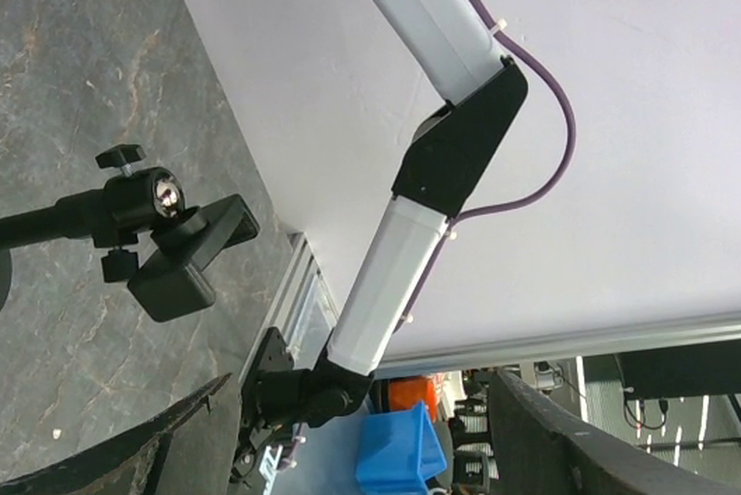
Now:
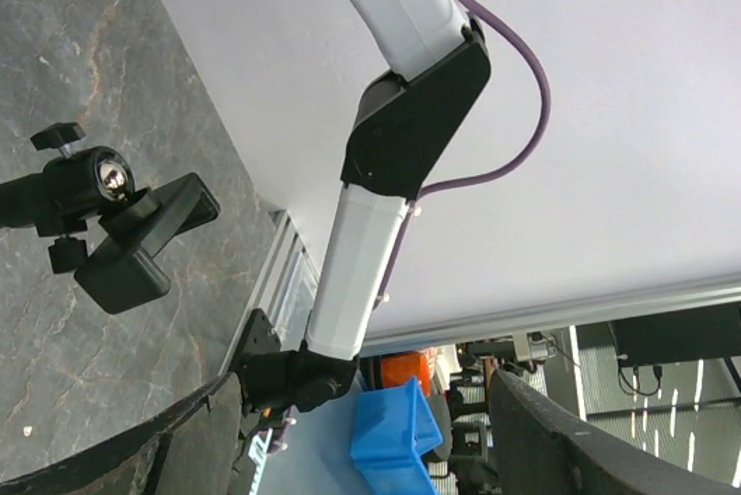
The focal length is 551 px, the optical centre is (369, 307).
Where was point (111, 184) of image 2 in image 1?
[165, 202]
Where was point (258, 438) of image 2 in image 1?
[268, 454]
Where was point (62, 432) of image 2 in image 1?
[88, 437]
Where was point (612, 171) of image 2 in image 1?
[623, 207]
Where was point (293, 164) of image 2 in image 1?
[312, 189]
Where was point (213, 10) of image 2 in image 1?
[245, 41]
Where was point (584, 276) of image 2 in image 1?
[593, 308]
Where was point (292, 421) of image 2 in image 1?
[301, 439]
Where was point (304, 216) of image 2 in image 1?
[321, 239]
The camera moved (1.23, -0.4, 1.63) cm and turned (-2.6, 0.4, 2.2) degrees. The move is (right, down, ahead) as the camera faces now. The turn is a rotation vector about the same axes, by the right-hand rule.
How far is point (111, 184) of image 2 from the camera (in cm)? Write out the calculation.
In image 1: (165, 202)
Lens distortion: small
Corrected for the turn = (165, 202) rotated by (2.6, -0.4, -2.2) degrees = (154, 184)
Shift in x = 154 - 111 = 43 px
Pixels from centre = 154 - 369 = -215 px
Depth = (focal length · move right - pixels from centre · move ahead) / shift = (551 · 1.23 - (-215) · 1.63) / 43 = (677.73 - (-350.45)) / 43 = 1028.18 / 43 = 23.9 cm
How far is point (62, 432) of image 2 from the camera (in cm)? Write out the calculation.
In image 1: (88, 437)
Lens distortion: small
Corrected for the turn = (88, 437) rotated by (2.6, -0.4, -2.2) degrees = (91, 422)
Shift in x = 91 - 62 = 29 px
Pixels from centre = 91 - 369 = -278 px
Depth = (focal length · move right - pixels from centre · move ahead) / shift = (551 · 1.23 - (-278) · 1.63) / 29 = (677.73 - (-453.14)) / 29 = 1130.87 / 29 = 39.0 cm
